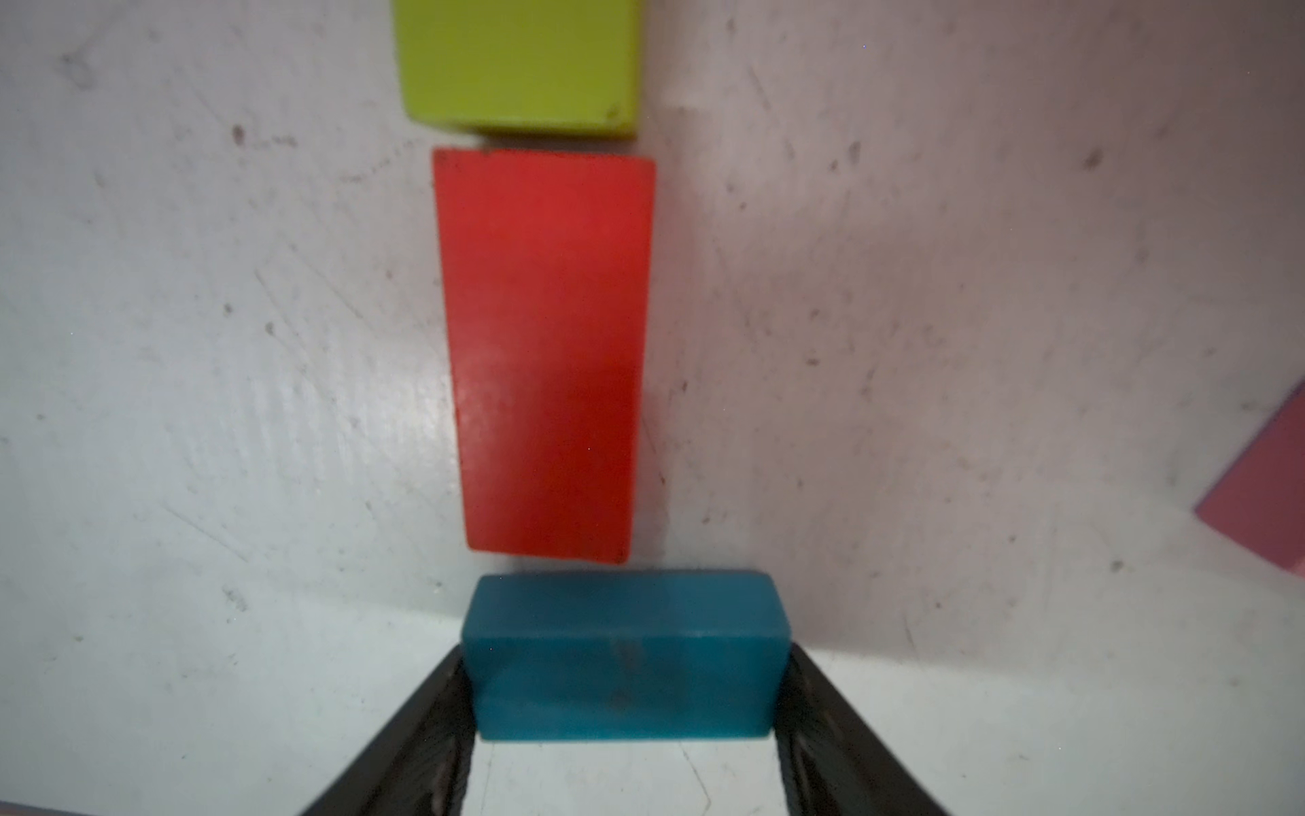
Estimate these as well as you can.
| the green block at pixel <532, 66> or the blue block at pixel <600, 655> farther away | The blue block. |
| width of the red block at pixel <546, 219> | 3 centimetres. |
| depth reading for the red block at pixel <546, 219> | 6 centimetres. |
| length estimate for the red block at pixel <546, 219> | 6 centimetres. |
